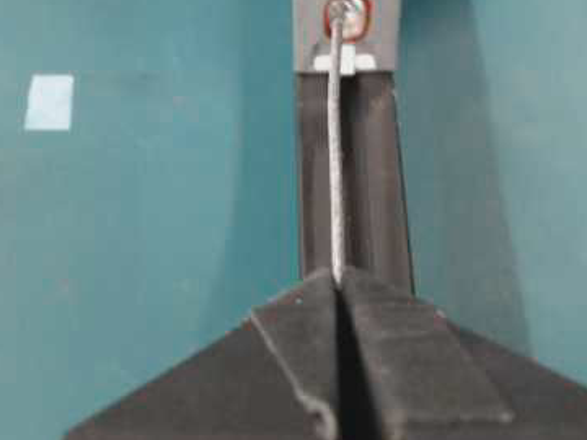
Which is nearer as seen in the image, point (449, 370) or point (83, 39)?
point (449, 370)

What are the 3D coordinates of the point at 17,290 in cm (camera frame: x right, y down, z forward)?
(-6.0, 1.5, 22.9)

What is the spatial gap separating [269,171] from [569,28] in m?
0.090

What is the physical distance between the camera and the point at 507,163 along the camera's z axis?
24.9cm

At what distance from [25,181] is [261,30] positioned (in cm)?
7.3

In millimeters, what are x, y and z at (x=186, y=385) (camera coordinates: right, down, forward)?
(-10, 15, 95)

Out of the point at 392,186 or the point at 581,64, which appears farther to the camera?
the point at 581,64

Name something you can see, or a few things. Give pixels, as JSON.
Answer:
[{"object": "wire", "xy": [336, 173]}]

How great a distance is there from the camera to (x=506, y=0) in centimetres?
28.2

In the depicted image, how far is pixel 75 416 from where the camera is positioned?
21.1 cm

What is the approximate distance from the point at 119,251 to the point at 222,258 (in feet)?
0.075

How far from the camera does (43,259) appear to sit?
234 mm

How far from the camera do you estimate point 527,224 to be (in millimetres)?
239

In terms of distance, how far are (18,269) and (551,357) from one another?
116mm

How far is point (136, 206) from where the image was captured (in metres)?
0.242

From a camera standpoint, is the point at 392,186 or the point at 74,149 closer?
the point at 392,186

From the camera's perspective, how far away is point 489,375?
0.323ft

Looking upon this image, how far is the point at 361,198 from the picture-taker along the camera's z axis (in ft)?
0.646
